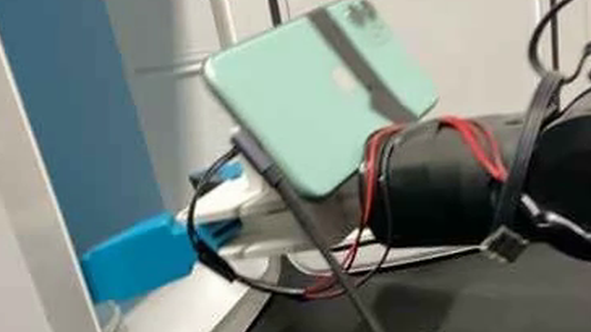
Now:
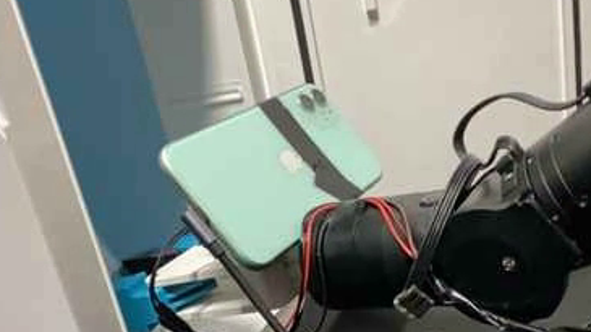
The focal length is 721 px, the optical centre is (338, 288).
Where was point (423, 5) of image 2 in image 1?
out of view
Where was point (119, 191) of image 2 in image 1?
[86, 163]
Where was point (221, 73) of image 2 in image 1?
[189, 41]
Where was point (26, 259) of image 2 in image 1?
out of view
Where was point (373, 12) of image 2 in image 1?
out of view
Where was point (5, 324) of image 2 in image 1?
out of view
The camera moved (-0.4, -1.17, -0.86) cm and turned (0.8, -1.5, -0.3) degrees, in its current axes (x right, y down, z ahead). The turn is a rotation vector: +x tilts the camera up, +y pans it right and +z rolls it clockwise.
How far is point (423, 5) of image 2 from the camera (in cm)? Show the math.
Match in image 1: out of view, so can't triangulate
Depth ~ 53.3 cm
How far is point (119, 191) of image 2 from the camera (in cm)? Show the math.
Match in image 1: (86, 163)
Lens distortion: small
With the camera's turn undone = (86, 163) rotated by (-0.8, 1.5, 0.3) degrees = (108, 173)
Parallax in y = 173 - 191 = -18 px
Pixels from centre = 173 - 288 = -115 px
Depth = (focal length * move down - pixels from centre * move ahead) / parallax = (721 * (-1.17) - (-115) * (-0.86)) / (-18) = (-843.57 - 98.9) / (-18) = -942.47 / (-18) = 52.4 cm
